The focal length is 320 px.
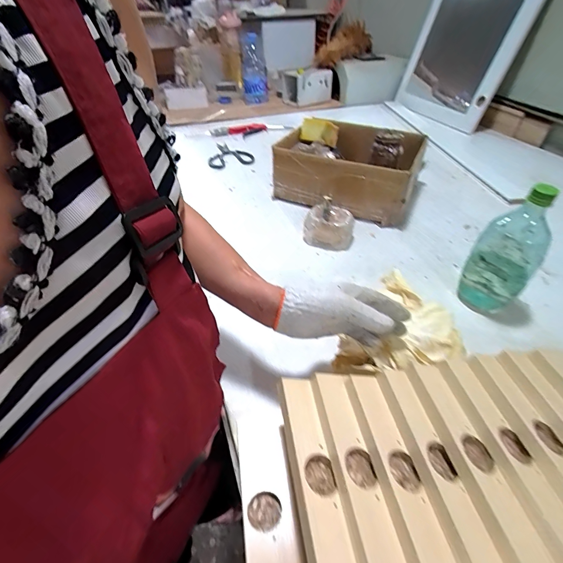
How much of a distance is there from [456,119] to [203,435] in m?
1.510

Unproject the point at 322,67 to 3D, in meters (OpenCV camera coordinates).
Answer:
(0.190, -0.988, 1.477)

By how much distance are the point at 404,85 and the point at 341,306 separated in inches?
60.20

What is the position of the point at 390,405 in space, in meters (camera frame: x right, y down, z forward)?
(0.115, 0.131, 0.339)

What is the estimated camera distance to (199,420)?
250 millimetres

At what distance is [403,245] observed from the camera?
2.248 ft

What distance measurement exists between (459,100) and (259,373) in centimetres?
228.1

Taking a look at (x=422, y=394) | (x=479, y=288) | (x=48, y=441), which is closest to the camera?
(x=48, y=441)

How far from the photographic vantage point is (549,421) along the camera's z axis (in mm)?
327

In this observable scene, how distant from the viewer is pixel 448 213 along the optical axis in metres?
0.781

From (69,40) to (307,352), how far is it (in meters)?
0.420

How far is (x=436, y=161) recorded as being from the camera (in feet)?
3.433

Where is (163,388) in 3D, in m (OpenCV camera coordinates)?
(-0.076, 0.068, 0.205)

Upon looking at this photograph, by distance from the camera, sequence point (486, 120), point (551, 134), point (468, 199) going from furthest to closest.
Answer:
point (486, 120) > point (551, 134) > point (468, 199)

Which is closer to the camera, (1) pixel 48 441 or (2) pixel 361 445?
(1) pixel 48 441

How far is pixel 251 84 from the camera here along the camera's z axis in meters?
1.399

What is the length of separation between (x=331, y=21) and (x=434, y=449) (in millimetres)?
2474

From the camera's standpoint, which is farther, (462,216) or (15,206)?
(462,216)

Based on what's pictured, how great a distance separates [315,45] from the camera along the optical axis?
2.138 meters

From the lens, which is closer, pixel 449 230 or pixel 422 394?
pixel 422 394

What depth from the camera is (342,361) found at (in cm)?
44.6

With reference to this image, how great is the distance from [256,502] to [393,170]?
1.989 feet

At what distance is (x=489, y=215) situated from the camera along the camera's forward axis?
2.495ft
